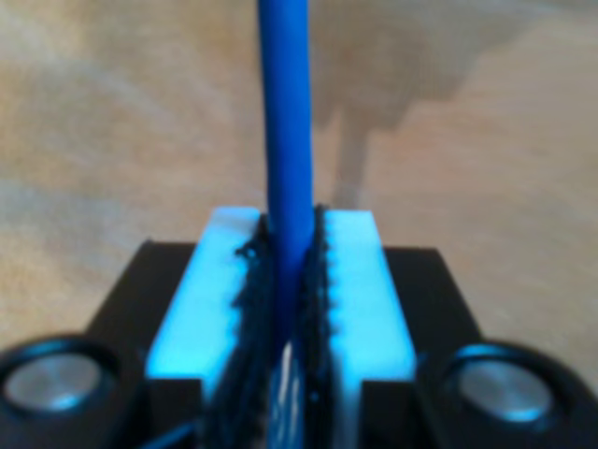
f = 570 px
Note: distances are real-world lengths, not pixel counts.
<question>How far would I have to move to get from the point at 492,303 to the point at 1,192 in a straight line? Answer in a sentence.</question>
<answer>The real-world distance between the point at 492,303 and the point at 1,192 is approximately 17.4 cm.</answer>
<question>How far apart, point to point, are the point at 337,113 and the point at 67,39? Answer in a sentence.</question>
<answer>The real-world distance between the point at 337,113 and the point at 67,39 is approximately 8.2 cm.</answer>
<question>Where along the depth axis is the point at 483,253, counting from the camera? Answer in a sentence.</question>
<answer>The point at 483,253 lies at roughly 19.1 cm from the camera.</answer>
<question>how far the point at 552,121 from the point at 394,208
Answer in a sentence.</question>
<answer>The Euclidean distance from the point at 552,121 to the point at 394,208 measures 5.3 cm.</answer>
